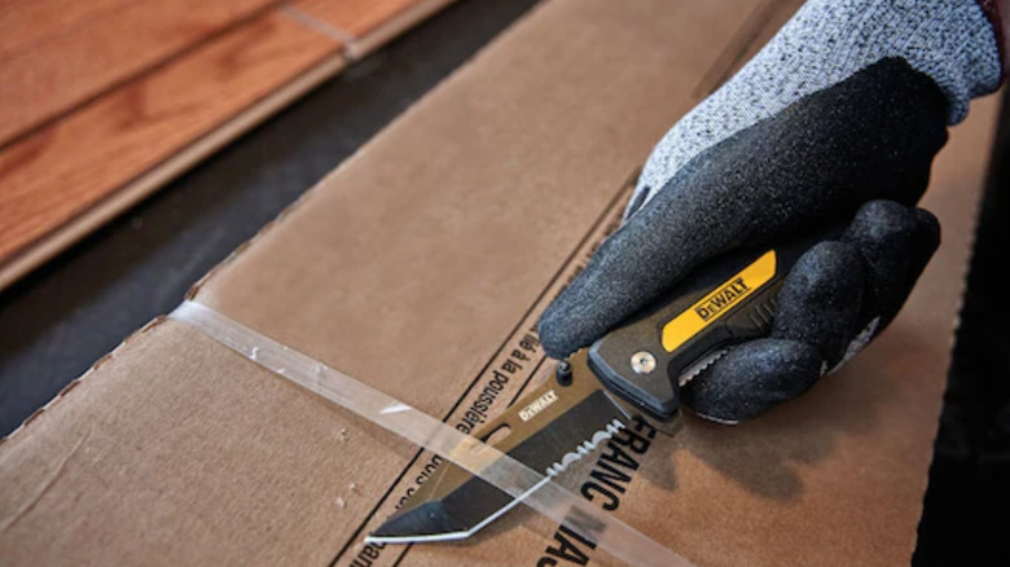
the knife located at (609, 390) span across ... 39 mm
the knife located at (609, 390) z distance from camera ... 363 mm
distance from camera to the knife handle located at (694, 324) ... 360 mm
